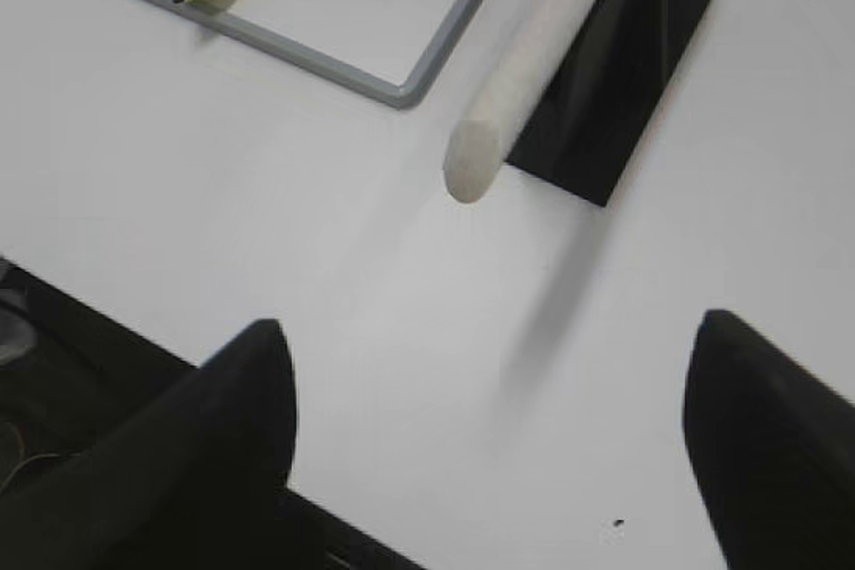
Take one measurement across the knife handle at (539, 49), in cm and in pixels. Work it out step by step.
Real size ≈ 1.8 cm
Endpoints: (514, 34), (561, 62)
Apparent size = sqrt((561 - 514)^2 + (62 - 34)^2) = 55 px
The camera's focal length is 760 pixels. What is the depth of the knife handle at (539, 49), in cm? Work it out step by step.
Distance from the camera = focal length * real size / apparent size = 760 * 1.8 / 55 = 24.9 cm
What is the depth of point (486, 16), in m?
0.43
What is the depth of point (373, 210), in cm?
38.6
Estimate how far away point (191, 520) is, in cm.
8.3
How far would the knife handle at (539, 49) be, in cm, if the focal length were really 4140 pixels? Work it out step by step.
Distance from the camera = focal length * real size / apparent size = 4140 * 1.8 / 55 = 135.5 cm
